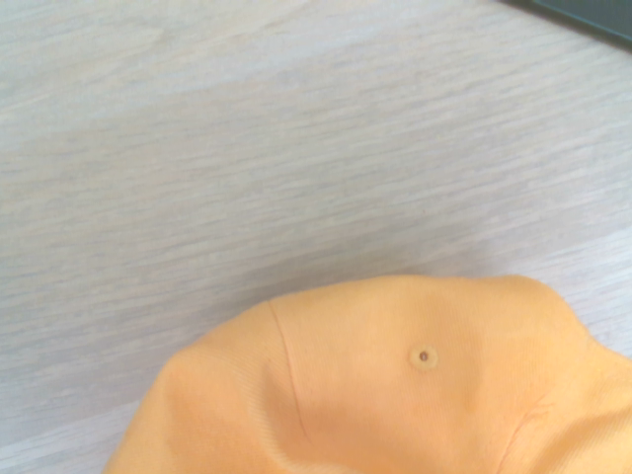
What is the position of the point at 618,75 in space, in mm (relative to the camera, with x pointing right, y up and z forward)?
(109, 57, 219)

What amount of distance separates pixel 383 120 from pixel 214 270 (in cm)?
8.1

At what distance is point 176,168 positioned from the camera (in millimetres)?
212

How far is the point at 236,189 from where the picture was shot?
0.700 ft

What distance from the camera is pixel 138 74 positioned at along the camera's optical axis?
211 millimetres

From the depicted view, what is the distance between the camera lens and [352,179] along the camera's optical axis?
0.707 feet

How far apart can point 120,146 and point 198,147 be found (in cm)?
2.7

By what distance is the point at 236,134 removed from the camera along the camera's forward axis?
21.3 cm

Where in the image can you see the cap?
[394, 385]

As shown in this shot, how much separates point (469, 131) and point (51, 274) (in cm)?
15.6

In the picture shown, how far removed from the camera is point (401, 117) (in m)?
0.216

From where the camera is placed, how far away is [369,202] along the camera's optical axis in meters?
0.216

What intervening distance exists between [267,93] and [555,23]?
107 millimetres

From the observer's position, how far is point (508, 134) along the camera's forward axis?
218 mm

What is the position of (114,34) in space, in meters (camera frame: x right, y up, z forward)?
(-0.071, 0.069, 0.210)
